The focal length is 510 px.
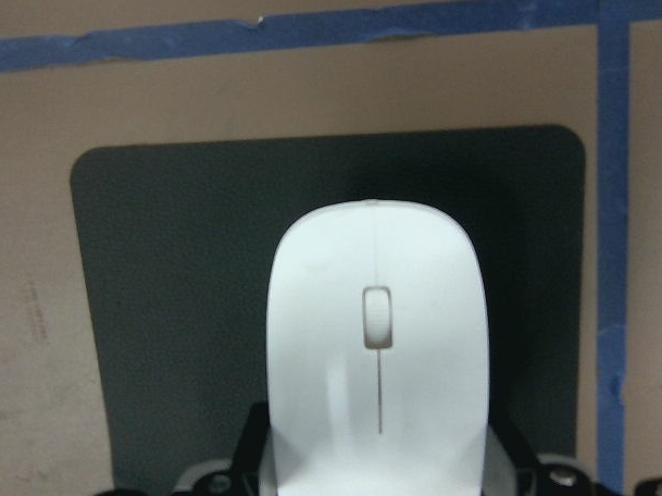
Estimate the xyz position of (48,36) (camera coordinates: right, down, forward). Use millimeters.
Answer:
(-86, -65, 154)

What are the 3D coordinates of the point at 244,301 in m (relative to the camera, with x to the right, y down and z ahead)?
(-0.029, 0.018, 0.169)

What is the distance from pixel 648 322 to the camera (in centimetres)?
16.8

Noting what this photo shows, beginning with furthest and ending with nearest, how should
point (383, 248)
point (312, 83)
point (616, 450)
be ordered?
point (616, 450) → point (312, 83) → point (383, 248)

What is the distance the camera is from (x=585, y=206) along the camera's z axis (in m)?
0.161

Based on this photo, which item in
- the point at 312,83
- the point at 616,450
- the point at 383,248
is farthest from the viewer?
the point at 616,450

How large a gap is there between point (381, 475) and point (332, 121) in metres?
0.106

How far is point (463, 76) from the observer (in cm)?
15.4

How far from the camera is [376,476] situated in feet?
0.470

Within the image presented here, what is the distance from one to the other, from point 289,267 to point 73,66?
94mm

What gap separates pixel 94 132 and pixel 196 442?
0.362 ft

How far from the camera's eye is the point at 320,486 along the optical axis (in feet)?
0.473

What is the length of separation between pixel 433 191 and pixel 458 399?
64 mm

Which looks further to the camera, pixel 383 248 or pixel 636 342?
pixel 636 342

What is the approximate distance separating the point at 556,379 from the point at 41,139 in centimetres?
18.7

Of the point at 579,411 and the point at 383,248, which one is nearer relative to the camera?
the point at 383,248

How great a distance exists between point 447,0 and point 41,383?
18.4 centimetres

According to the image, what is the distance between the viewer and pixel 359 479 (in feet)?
0.471

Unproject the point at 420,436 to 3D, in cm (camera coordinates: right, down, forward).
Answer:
(2.5, 5.2, 14.0)

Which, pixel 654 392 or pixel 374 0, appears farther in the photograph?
pixel 654 392

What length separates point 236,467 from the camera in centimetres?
11.8

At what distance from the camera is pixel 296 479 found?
0.471 ft

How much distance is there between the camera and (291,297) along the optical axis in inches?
5.37
